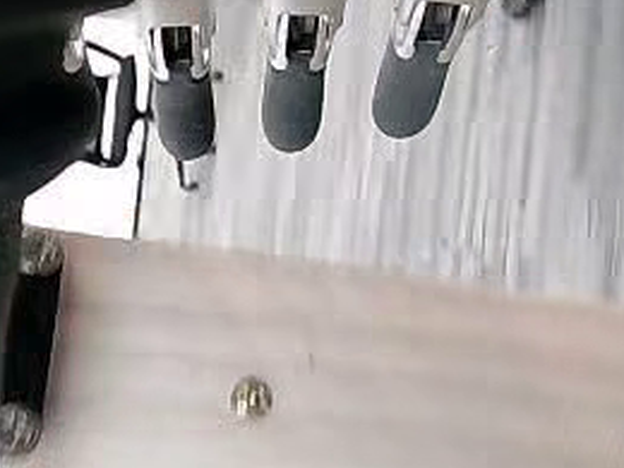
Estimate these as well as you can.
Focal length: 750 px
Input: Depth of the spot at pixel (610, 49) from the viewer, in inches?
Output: The depth is 43.6 inches.
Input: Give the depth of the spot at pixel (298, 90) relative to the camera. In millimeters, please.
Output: It's about 202 millimeters away.
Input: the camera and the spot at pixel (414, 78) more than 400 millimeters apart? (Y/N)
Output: N.
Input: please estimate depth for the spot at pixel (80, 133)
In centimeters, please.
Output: It's about 6.6 centimeters away.
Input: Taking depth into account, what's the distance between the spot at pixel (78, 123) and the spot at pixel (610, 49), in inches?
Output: I get 44.5 inches.
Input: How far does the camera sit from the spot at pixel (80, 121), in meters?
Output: 0.065 meters, roughly.
